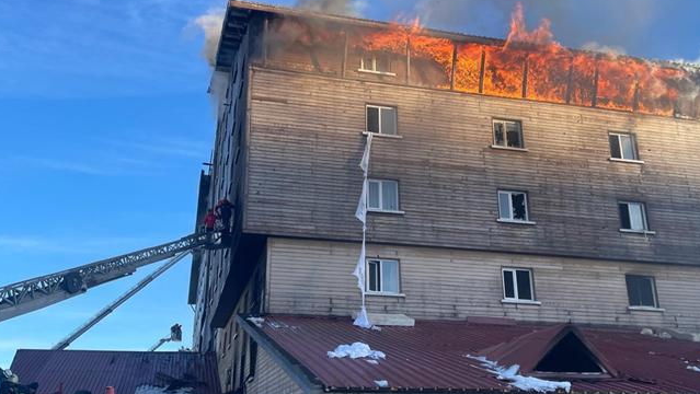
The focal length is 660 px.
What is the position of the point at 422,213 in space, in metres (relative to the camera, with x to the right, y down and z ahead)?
(2.45, 0.58, 22.51)

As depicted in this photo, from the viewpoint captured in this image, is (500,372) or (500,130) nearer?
(500,372)

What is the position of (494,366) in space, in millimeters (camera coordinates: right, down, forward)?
(3142, 3678, 14375)

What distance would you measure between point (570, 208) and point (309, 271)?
989 centimetres

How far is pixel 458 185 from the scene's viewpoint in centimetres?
2328

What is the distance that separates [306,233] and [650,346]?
10.9m

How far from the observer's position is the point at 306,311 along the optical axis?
67.0ft

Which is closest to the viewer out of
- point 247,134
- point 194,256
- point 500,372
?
point 500,372

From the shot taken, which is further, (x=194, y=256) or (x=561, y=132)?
(x=194, y=256)

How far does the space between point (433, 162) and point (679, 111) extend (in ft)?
37.1

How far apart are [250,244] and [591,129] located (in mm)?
13748

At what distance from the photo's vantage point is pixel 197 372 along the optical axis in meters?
30.2

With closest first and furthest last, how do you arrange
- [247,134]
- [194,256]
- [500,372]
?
[500,372] → [247,134] → [194,256]

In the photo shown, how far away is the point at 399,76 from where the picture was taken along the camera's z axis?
24.7m

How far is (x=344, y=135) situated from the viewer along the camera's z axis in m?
23.0

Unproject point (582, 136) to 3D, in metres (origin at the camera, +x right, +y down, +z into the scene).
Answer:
(8.87, -2.32, 25.36)

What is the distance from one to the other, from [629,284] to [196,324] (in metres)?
36.9

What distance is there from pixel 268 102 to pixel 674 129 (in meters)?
16.0

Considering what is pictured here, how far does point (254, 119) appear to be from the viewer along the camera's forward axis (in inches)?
878

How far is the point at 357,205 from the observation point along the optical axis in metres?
22.0

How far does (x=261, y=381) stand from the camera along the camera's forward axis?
18.6m

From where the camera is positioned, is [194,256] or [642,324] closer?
[642,324]

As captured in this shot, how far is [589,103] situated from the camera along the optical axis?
26.1 m
